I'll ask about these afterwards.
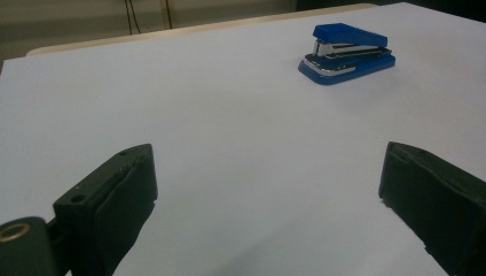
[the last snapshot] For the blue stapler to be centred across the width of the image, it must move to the left.
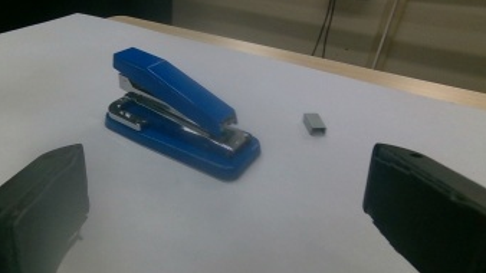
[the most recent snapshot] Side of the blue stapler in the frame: left.
